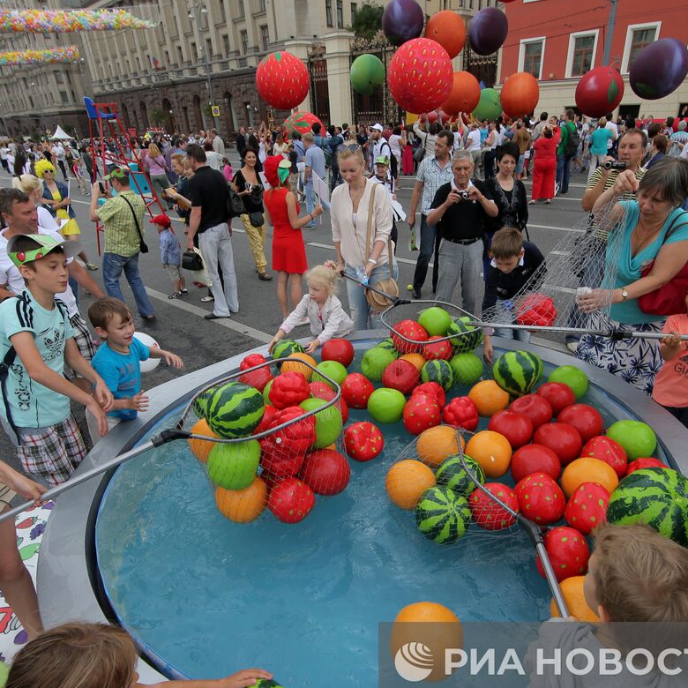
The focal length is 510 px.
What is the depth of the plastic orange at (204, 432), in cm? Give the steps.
Edges: (206, 421), (196, 458)
True span ≈ 25.6 cm
Span in pixels = sqrt((206 - 196)^2 + (458 - 421)^2) = 38 px
Distance = focal length * true span / span in pixels = 510 * 25.6 / 38 = 343.6 cm
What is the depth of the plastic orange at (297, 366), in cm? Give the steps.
Edges: (283, 360), (314, 372)
True span ≈ 25.0 cm
Span in pixels = sqrt((314 - 283)^2 + (372 - 360)^2) = 33 px
Distance = focal length * true span / span in pixels = 510 * 25.0 / 33 = 386.4 cm
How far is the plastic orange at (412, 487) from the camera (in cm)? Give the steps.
Edges: (424, 463), (390, 500)
True span ≈ 31.8 cm
Span in pixels = sqrt((424 - 390)^2 + (500 - 463)^2) = 50 px
Distance = focal length * true span / span in pixels = 510 * 31.8 / 50 = 324.4 cm
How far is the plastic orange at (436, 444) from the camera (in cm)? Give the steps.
Edges: (418, 457), (459, 431)
True span ≈ 33.1 cm
Span in pixels = sqrt((459 - 418)^2 + (457 - 431)^2) = 49 px
Distance = focal length * true span / span in pixels = 510 * 33.1 / 49 = 344.5 cm
